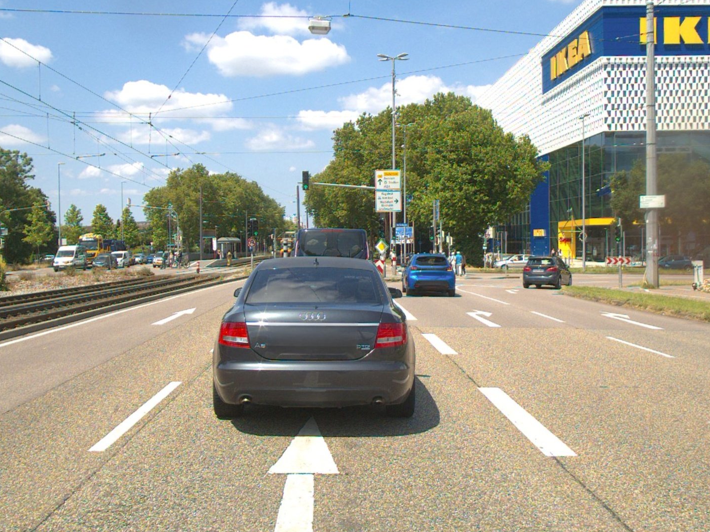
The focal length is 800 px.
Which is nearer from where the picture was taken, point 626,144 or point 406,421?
point 406,421

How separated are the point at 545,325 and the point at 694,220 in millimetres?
68721

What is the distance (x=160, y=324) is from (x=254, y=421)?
1073 cm

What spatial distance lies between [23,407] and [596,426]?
5.39 m

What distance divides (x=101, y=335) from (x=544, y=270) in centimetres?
2766

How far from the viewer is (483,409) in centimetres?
779

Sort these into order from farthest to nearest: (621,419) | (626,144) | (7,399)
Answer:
(626,144) → (7,399) → (621,419)

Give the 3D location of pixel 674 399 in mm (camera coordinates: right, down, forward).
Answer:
(3351, 1339, 8492)

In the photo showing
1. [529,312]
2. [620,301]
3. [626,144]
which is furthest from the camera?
[626,144]

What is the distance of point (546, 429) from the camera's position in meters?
6.98

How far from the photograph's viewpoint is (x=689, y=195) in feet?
259

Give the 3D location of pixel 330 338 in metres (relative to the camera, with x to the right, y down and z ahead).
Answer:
(-0.21, 0.58, 6.70)

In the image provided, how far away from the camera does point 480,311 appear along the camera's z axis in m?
20.4

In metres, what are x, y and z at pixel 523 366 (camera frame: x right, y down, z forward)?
(2.27, 1.29, 10.87)

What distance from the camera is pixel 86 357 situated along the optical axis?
37.5ft

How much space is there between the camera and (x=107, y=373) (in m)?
9.95

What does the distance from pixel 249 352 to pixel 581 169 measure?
207 ft

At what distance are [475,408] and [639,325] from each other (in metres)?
10.6

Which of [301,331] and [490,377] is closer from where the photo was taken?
[301,331]

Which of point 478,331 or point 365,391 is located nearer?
point 365,391

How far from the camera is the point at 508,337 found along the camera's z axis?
47.4ft

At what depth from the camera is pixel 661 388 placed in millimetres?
9181

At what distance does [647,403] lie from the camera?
8156 millimetres
